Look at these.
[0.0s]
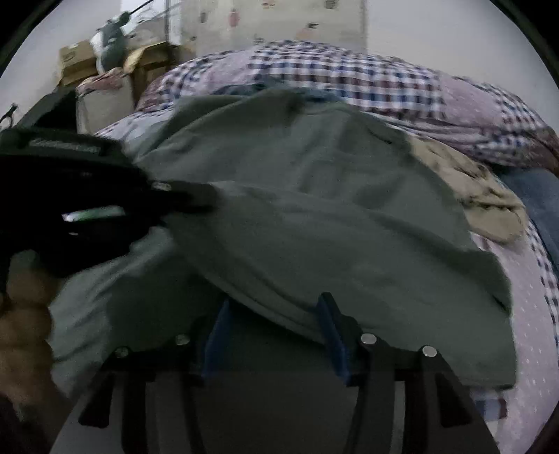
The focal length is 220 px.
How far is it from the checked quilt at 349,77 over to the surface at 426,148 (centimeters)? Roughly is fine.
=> About 41 cm.
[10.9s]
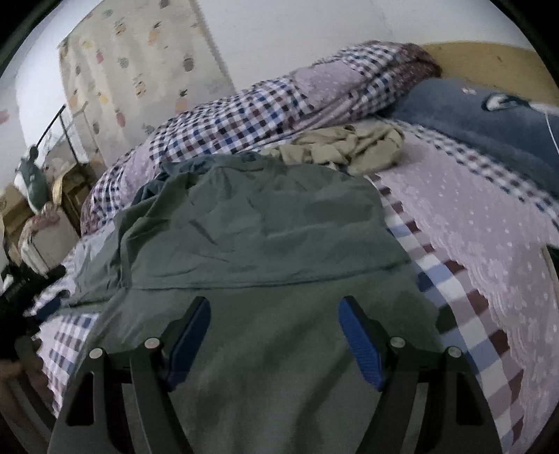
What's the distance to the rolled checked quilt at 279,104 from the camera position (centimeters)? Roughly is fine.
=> About 65 cm.
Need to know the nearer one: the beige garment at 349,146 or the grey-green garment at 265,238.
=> The grey-green garment.
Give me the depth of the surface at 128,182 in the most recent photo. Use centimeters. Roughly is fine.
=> About 74 cm.
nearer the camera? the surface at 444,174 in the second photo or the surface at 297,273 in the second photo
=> The surface at 297,273 in the second photo.
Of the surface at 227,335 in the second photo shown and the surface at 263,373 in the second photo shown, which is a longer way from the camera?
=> The surface at 227,335 in the second photo shown.
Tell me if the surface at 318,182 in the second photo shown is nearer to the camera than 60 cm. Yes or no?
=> Yes.
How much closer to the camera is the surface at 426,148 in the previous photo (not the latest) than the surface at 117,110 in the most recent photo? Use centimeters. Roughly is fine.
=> 68 cm.
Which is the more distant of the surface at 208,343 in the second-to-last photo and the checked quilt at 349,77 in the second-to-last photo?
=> The checked quilt at 349,77 in the second-to-last photo.
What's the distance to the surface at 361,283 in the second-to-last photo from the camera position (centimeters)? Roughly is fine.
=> About 14 cm.
